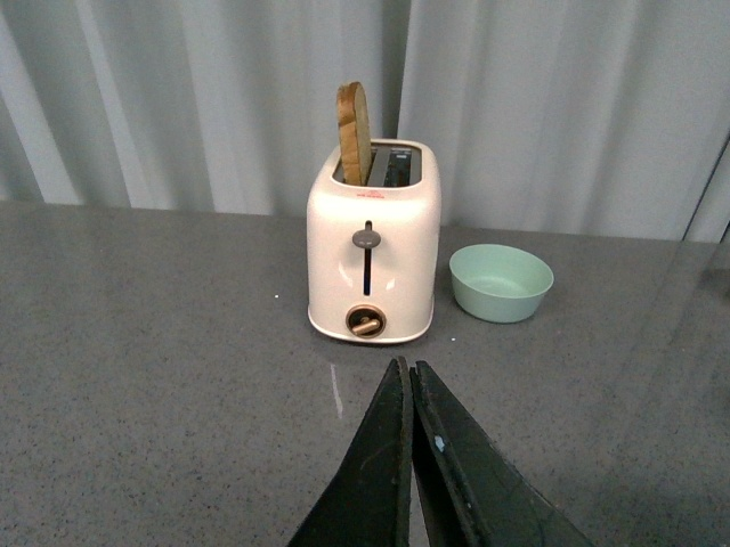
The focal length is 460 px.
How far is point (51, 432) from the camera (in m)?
0.38
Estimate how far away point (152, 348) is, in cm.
47.0
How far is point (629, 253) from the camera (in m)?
0.68
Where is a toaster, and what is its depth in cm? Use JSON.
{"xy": [371, 233], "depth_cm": 38.4}
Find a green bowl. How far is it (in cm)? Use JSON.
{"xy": [500, 282], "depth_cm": 58.6}
